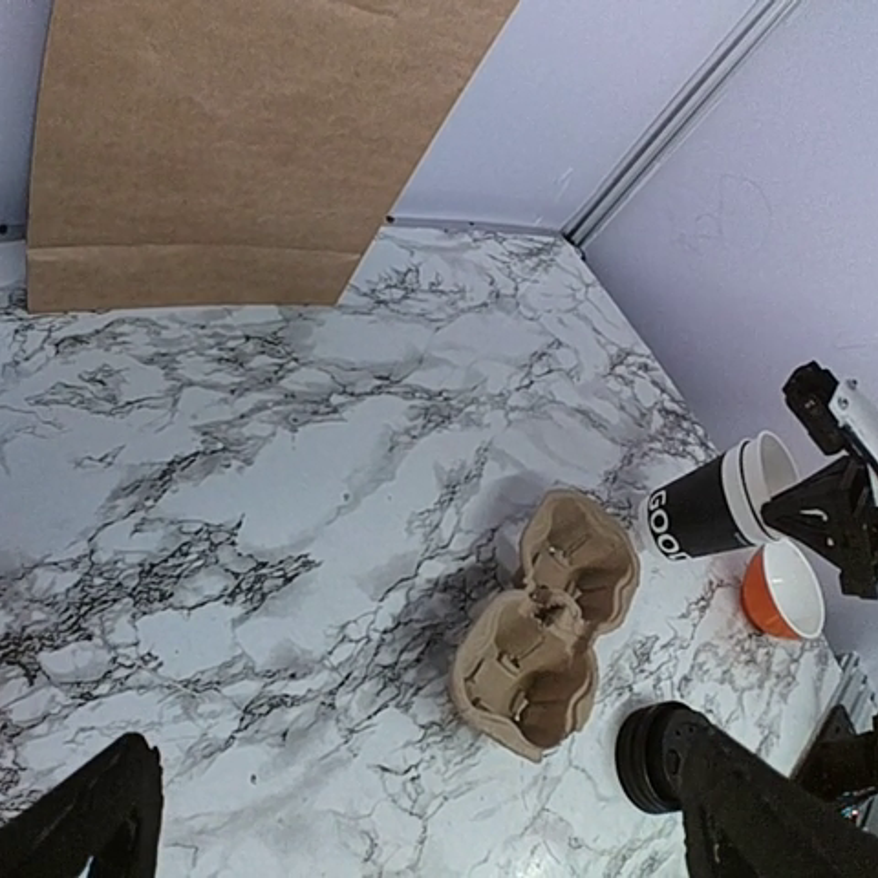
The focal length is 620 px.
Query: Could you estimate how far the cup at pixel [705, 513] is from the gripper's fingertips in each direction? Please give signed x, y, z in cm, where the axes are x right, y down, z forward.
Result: [22.5, -0.5, 34.9]
